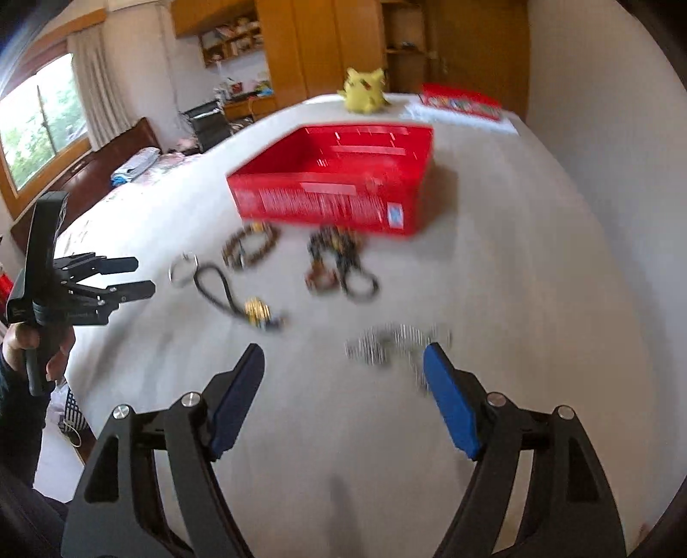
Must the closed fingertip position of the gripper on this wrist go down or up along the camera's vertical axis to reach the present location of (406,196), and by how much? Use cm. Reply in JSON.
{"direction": "up", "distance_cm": 11.8}

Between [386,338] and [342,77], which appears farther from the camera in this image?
[342,77]

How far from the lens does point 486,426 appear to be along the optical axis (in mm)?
63

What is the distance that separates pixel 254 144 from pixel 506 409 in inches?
28.60

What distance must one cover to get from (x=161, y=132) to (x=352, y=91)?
265.2 cm

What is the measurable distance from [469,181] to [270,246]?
308 millimetres

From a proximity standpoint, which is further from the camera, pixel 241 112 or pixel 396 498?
pixel 241 112

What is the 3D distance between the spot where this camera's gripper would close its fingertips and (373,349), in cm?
7.2

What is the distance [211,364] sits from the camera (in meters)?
0.20

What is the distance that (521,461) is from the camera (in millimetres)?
119

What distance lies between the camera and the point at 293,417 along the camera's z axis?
0.17 m

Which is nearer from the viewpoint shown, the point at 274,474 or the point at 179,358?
the point at 274,474

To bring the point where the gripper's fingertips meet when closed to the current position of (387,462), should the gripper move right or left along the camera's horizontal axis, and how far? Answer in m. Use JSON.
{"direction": "right", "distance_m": 0.026}

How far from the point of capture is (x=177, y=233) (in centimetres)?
35.1

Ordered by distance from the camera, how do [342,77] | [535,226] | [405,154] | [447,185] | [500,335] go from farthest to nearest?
[342,77] > [405,154] > [447,185] > [535,226] > [500,335]

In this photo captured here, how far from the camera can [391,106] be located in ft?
2.53

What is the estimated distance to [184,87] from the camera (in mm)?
2031

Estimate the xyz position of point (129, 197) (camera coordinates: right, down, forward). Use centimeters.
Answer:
(-165.8, -64.5, 143.7)

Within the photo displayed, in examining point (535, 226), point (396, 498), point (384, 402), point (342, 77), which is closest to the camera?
point (396, 498)

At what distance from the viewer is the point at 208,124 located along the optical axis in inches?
77.16

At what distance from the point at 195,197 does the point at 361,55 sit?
80.71 inches

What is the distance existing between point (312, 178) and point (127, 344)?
11.06 inches

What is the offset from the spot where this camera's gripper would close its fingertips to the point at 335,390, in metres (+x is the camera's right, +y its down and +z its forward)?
(-0.008, 0.041, 0.048)

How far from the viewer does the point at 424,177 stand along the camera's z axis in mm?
270

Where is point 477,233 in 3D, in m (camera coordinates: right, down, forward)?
(0.153, -0.055, 0.273)

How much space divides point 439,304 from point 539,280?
12.2 centimetres

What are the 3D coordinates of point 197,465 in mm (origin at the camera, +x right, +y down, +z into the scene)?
(-36, 45, 45)
